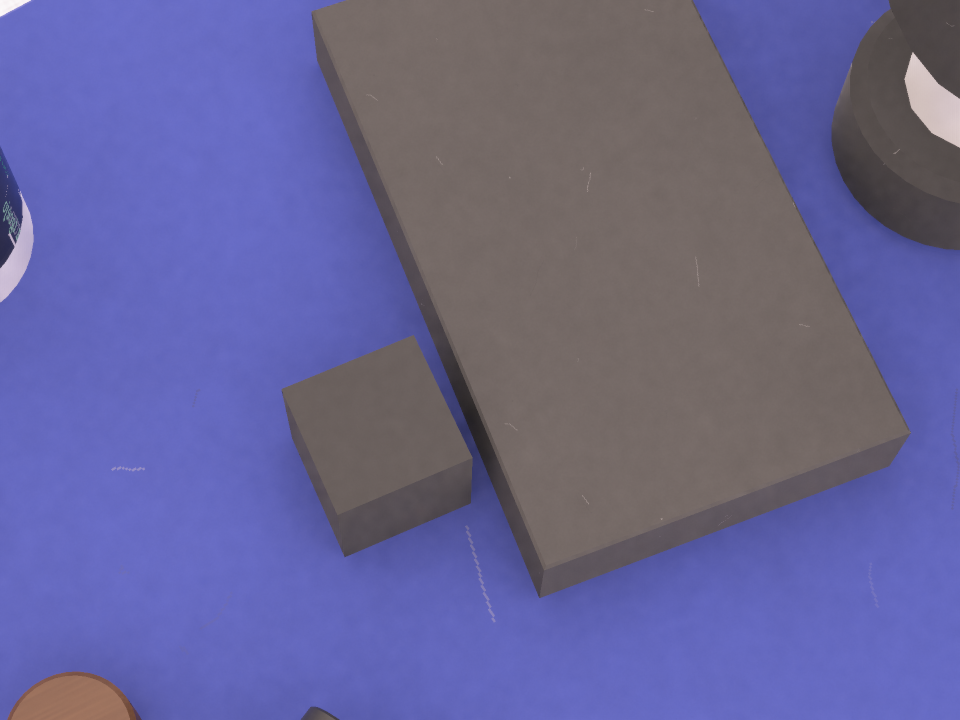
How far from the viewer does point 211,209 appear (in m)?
0.541

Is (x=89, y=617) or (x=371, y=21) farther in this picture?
(x=371, y=21)

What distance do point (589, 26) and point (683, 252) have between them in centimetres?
7.4

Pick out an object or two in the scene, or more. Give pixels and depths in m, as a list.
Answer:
- cube (379, 445): 0.476 m

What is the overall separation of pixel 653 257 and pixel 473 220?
0.161ft

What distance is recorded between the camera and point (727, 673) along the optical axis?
49.2cm

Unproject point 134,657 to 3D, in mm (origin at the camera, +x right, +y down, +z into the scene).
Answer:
(-89, 77, 491)

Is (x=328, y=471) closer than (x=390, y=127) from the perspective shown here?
Yes

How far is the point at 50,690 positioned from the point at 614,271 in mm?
179

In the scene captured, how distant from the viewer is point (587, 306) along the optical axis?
50.1 centimetres

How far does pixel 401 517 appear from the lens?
0.493m

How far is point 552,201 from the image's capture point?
51.2 cm

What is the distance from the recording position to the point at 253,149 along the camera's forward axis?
0.548 m

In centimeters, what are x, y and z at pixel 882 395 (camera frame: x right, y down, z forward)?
(10.4, 0.9, 49.2)

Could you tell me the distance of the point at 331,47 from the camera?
529mm

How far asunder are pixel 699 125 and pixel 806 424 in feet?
0.296

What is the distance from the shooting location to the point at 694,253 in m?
0.507

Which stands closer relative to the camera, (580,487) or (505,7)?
(580,487)
